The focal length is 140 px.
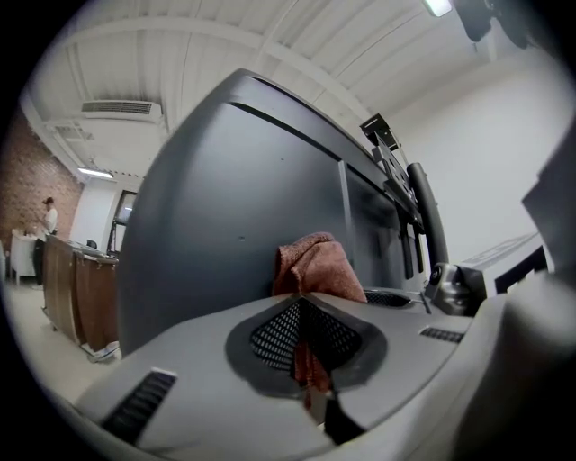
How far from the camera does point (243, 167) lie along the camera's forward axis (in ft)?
0.479

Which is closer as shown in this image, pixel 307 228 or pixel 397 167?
pixel 307 228

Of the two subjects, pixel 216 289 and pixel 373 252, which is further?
pixel 373 252

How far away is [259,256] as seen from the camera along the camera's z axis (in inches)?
5.16

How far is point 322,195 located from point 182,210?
0.183m

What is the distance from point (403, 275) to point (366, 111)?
68.41 inches

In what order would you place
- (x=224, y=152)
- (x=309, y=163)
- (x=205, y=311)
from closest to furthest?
(x=205, y=311) < (x=224, y=152) < (x=309, y=163)

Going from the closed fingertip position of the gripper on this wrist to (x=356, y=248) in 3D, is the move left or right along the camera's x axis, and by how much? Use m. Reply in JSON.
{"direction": "right", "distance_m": 0.102}

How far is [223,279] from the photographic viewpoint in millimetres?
108

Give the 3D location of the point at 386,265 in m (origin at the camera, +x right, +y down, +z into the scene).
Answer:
(0.204, 0.080, 0.255)

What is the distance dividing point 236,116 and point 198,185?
0.419 feet

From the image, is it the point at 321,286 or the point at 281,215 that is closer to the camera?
the point at 321,286

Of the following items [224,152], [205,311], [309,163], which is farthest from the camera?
[309,163]

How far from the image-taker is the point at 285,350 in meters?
0.078

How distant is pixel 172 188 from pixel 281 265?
0.412ft

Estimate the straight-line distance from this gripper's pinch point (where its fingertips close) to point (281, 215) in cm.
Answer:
8.6

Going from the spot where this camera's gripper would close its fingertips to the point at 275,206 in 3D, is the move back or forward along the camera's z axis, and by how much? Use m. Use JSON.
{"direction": "forward", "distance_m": 0.046}

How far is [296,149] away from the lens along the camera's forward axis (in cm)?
20.3

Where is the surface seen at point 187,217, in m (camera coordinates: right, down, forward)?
(-0.095, -0.010, 0.104)

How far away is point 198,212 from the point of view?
0.362 feet

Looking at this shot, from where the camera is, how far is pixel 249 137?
160 mm

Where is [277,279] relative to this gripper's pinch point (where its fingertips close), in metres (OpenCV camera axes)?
(-0.021, -0.010, 0.000)

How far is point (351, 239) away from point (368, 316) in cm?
15.8

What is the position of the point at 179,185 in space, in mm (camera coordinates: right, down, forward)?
(-109, -41, 105)

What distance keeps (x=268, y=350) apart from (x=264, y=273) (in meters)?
0.072

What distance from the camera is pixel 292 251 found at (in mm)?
110

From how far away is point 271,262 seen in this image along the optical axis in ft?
0.446
